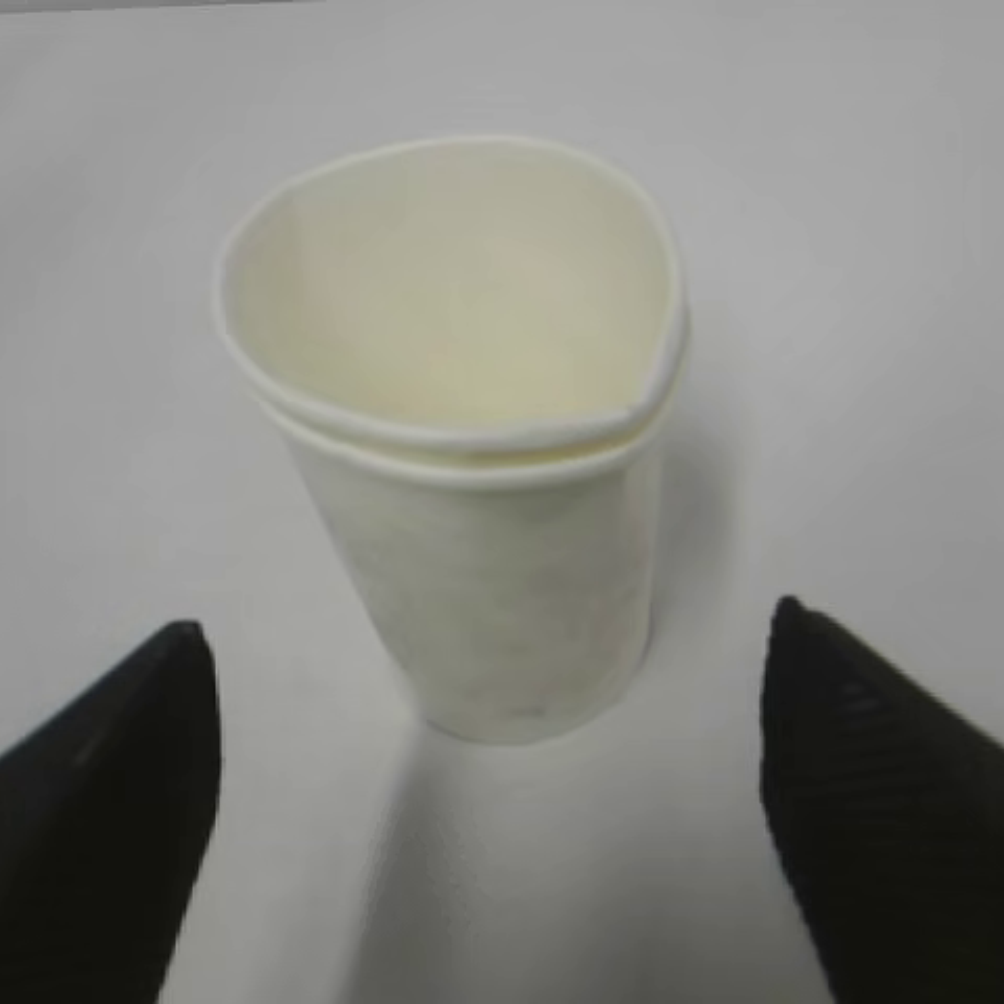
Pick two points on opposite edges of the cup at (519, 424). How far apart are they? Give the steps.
Actual size ~ 10.1 cm
Edges: (375, 151), (641, 654)
Size in pixels = sqrt((641 - 375)**2 + (654 - 151)**2) = 569 px
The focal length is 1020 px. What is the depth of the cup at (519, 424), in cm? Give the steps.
Depth = focal length * actual size / size in pixels = 1020 * 10.1 / 569 = 18.1 cm
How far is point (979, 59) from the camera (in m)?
0.350
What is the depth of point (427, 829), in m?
0.183
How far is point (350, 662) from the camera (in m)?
0.210
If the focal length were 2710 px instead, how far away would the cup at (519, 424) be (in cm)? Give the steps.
Depth = focal length * actual size / size in pixels = 2710 * 10.1 / 569 = 48.1 cm
